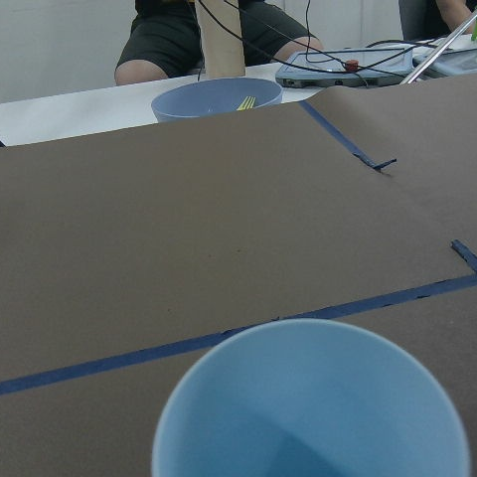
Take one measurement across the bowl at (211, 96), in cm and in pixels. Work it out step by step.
Physical span ≈ 19.9 cm
Edge pixels: (151, 107), (280, 85)
Span in the image = √((280 - 151)² + (107 - 85)²) = 131 px
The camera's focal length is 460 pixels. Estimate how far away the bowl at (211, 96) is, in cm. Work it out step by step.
Depth = focal length × physical span / span in the image = 460 × 19.9 / 131 = 69.9 cm
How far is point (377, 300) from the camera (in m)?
0.28
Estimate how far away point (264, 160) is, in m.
0.46
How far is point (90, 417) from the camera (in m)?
0.23
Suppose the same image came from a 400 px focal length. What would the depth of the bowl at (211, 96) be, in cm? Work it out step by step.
Depth = focal length × physical span / span in the image = 400 × 19.9 / 131 = 60.8 cm
